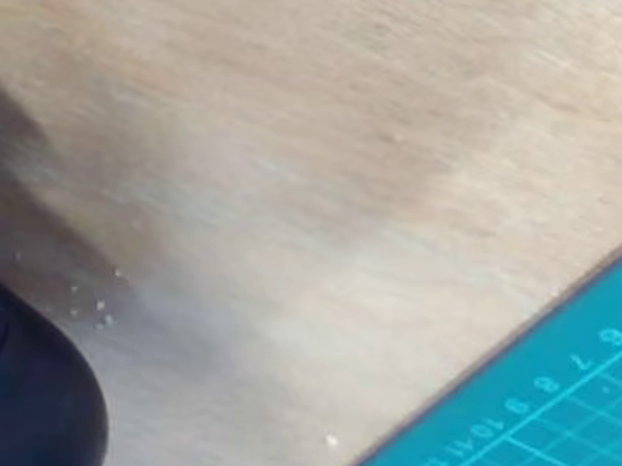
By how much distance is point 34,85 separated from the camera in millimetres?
296

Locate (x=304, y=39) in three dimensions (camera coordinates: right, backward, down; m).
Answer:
(-0.002, -0.275, -0.047)

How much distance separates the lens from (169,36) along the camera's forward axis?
0.280 metres

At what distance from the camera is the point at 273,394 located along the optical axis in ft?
1.220

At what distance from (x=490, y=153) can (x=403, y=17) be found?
4.6 centimetres

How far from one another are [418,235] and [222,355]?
86mm

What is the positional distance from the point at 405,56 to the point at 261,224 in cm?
7.0

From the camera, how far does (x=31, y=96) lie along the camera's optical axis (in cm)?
29.8

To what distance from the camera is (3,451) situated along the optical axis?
0.903 ft

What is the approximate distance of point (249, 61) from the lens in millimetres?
281

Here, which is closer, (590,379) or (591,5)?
(591,5)

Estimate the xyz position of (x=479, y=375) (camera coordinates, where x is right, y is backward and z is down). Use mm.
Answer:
(54, -350, 45)

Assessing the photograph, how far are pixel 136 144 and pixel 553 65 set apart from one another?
0.368ft

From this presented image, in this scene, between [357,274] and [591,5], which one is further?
[357,274]

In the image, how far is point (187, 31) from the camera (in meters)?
0.278

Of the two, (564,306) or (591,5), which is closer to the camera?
(591,5)

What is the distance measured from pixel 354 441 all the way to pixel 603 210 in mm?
132

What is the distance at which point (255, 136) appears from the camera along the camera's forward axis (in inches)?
11.70

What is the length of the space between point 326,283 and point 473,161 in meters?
0.064

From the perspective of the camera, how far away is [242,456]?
400mm

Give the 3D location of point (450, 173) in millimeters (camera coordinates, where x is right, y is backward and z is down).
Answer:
(38, -298, -16)
